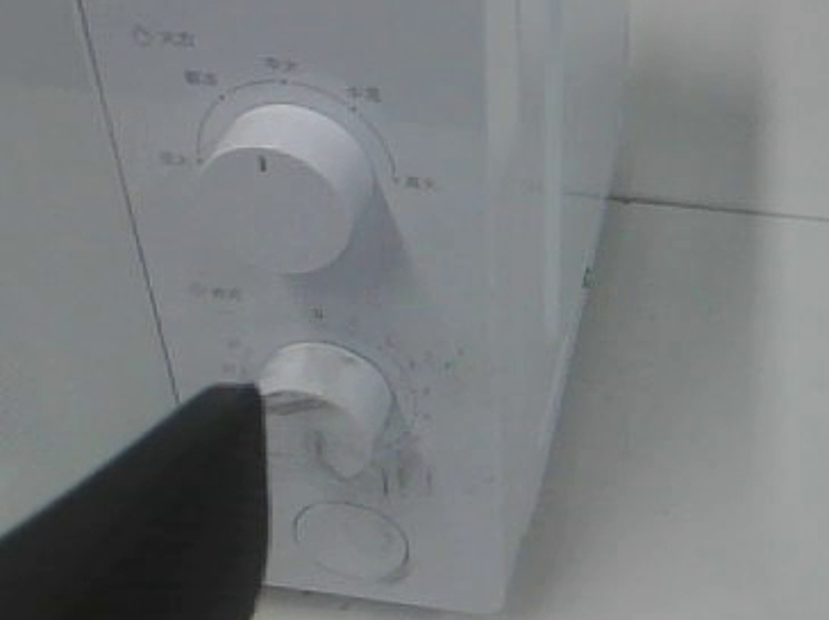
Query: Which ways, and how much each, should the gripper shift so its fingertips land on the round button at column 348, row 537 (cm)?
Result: 7 centimeters to the left, 16 centimeters down, 18 centimeters forward.
